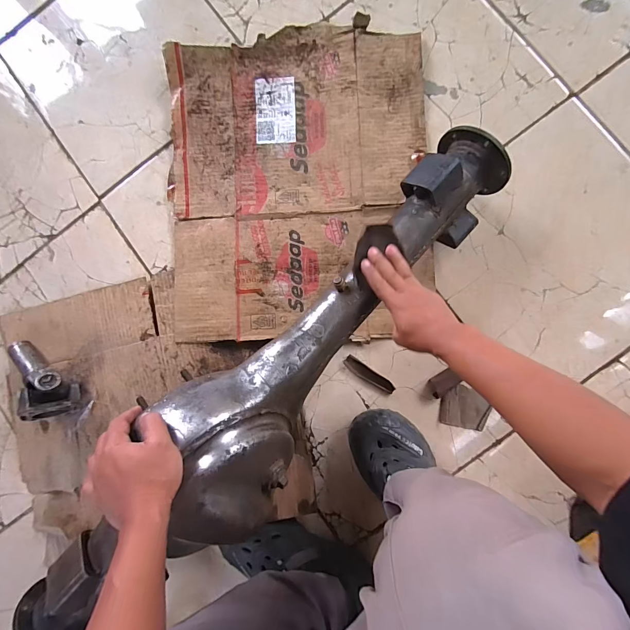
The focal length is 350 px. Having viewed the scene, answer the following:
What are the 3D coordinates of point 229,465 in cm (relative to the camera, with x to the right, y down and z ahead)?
(-9.9, 17.4, 40.0)

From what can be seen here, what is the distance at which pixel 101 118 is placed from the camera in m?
0.692

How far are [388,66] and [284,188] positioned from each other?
29.2cm

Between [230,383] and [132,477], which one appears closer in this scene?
[132,477]

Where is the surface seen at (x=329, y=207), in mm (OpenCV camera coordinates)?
(27, -199, 639)

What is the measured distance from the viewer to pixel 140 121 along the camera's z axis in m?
0.684

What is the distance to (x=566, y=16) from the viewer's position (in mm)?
617

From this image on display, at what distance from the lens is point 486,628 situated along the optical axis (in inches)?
5.22

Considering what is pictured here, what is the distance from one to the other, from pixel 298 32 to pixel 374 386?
67.6cm

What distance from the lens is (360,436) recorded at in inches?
22.71

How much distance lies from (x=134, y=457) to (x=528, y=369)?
1.330 feet

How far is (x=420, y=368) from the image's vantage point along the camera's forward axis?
613 mm

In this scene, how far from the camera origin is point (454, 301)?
0.614m

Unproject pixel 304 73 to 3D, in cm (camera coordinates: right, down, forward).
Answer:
(-1.9, -45.7, 65.5)

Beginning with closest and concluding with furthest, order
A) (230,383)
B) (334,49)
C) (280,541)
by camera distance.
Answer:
(230,383) < (280,541) < (334,49)

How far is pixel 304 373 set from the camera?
1.596 feet

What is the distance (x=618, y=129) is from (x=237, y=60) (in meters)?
0.700

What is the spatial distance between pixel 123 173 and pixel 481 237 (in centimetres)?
69.7

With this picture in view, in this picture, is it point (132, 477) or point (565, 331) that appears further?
point (565, 331)

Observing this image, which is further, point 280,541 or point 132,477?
point 280,541

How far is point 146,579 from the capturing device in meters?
0.292

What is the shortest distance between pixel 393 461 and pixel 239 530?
250 mm

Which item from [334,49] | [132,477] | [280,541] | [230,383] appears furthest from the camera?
[334,49]
